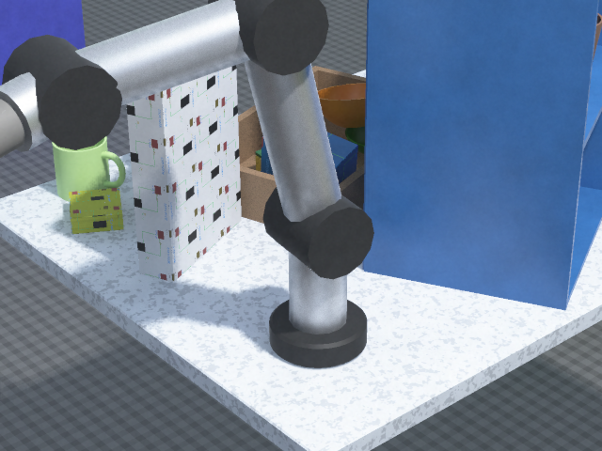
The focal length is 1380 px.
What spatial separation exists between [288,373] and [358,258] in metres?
0.166

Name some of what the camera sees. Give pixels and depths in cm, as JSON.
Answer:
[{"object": "mug", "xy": [86, 169], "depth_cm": 201.3}]

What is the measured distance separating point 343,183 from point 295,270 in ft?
1.023

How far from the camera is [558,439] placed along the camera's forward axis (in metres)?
2.816

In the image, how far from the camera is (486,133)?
1.698m

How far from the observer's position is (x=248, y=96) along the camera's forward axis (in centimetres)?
430.7

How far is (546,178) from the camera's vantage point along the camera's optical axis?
1697 mm

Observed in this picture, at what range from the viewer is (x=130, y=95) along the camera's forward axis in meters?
1.438

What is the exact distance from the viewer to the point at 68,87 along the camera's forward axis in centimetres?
139.5

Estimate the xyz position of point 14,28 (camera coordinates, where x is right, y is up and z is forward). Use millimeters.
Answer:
(-886, 610, 4266)

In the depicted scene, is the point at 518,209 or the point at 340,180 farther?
the point at 340,180

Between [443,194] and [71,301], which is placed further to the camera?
[71,301]

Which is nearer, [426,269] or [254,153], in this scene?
[426,269]

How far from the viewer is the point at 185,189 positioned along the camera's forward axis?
1.815m

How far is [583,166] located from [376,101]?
446mm

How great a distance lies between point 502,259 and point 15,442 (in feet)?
4.604

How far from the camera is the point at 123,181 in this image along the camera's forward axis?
79.88 inches

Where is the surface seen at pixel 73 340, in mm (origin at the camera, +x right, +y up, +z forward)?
(-517, -262, 3140)
